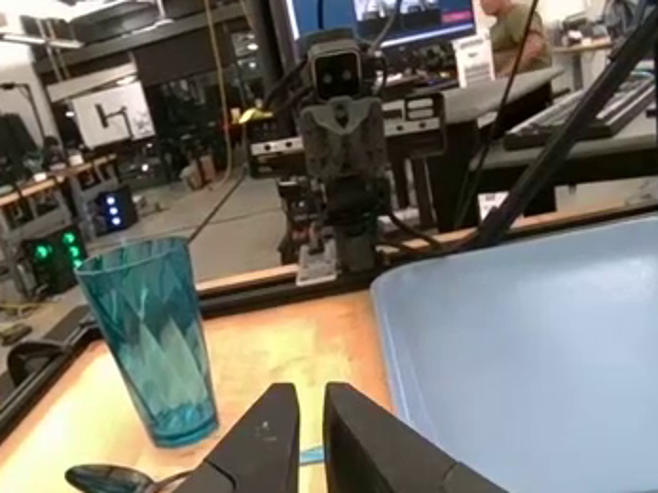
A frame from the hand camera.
If the wrist turned the camera toward the cup, would it be turning right or left?
[A] right [B] left
B
Would panning the wrist camera slightly left bring the cup nearer the image centre?
[A] no [B] yes
B
